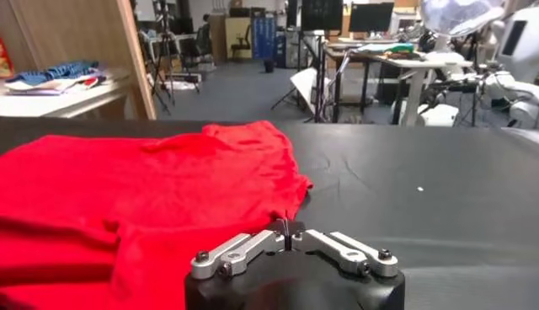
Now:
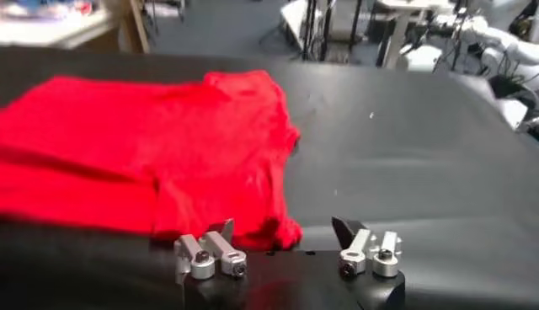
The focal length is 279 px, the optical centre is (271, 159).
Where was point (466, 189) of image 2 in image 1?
out of view
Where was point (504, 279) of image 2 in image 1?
out of view
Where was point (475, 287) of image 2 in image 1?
out of view
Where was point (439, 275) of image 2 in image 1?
out of view
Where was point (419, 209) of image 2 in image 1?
out of view
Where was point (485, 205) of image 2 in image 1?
out of view
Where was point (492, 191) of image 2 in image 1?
out of view
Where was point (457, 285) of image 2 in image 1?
out of view
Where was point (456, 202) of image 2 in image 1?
out of view
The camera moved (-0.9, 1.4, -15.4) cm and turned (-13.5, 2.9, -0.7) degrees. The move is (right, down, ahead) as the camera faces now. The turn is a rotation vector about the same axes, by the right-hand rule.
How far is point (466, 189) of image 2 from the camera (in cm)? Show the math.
Same point in image 1: out of view, so can't triangulate
Estimated depth ≈ 38.3 cm
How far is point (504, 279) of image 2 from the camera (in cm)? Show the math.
Same point in image 1: out of view, so can't triangulate
Estimated depth ≈ 28.5 cm
